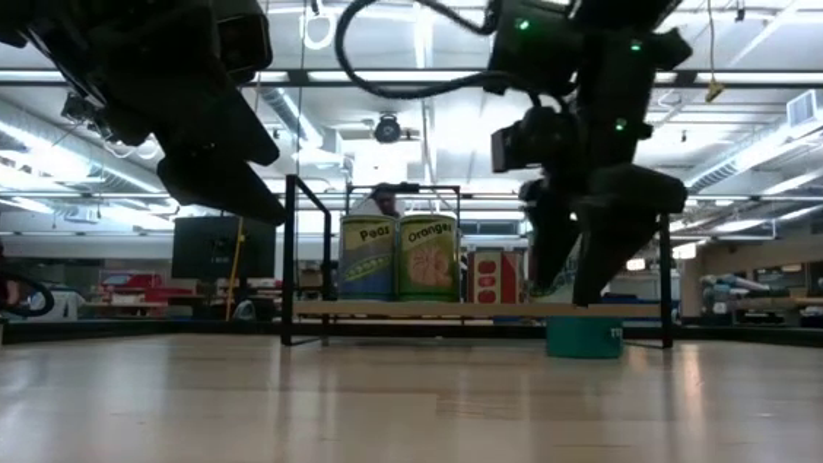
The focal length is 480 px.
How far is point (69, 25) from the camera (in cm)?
19.0
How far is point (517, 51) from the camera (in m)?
0.353
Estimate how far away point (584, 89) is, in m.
0.364
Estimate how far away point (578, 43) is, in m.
0.358
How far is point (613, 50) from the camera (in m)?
0.350
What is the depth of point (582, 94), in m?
0.364
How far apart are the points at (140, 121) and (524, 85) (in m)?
0.269
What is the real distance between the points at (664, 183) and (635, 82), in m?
0.101
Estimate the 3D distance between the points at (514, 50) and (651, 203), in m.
0.155
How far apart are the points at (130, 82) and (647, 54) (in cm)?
32.8
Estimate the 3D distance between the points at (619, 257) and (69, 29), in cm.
32.3
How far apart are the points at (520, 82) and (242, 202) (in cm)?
22.6
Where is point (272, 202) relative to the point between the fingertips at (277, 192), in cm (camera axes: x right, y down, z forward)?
-1.5, 0.1, 3.4
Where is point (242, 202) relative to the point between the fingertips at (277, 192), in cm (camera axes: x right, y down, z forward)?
-3.3, 0.2, 3.2
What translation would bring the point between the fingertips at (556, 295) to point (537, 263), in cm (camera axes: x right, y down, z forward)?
-0.7, -2.6, 3.7
